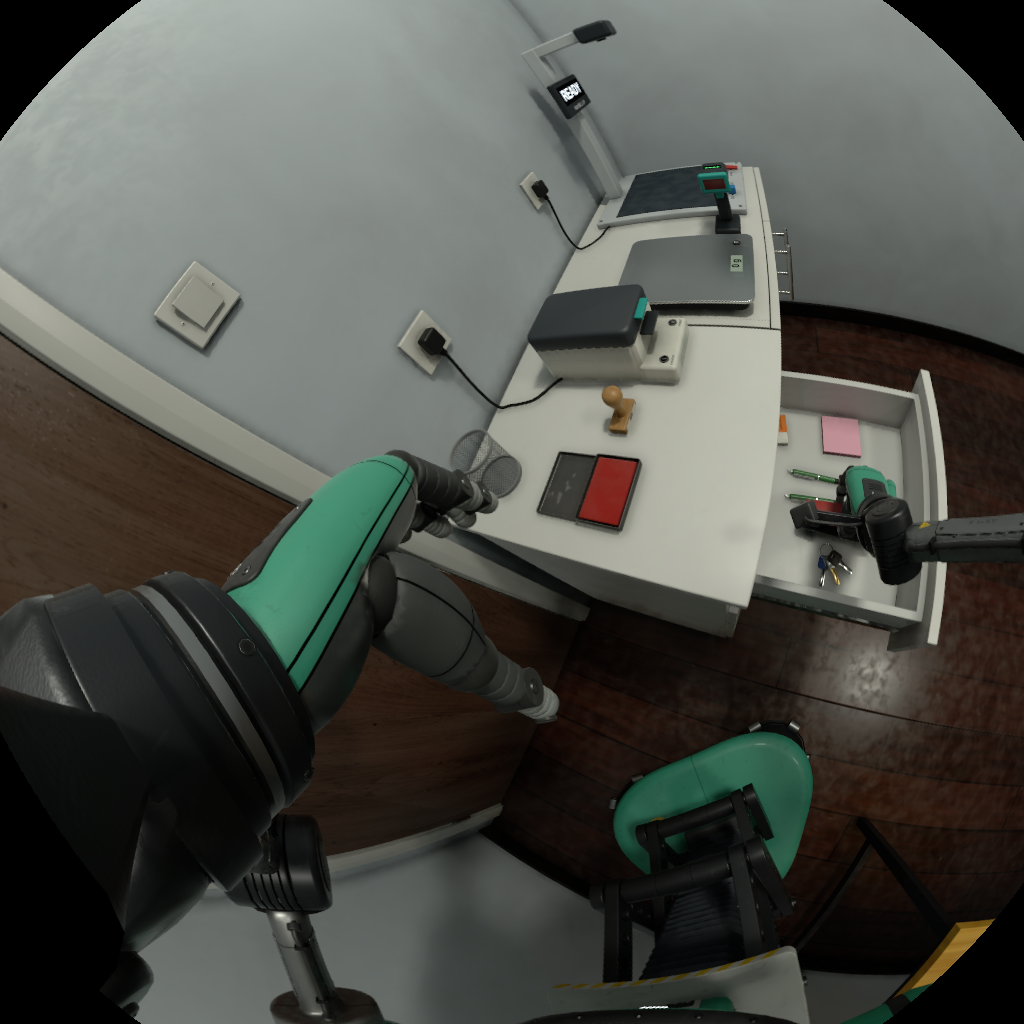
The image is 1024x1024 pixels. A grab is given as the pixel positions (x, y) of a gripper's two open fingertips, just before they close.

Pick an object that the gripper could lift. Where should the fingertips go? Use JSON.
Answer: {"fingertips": [[593, 406], [639, 399]]}

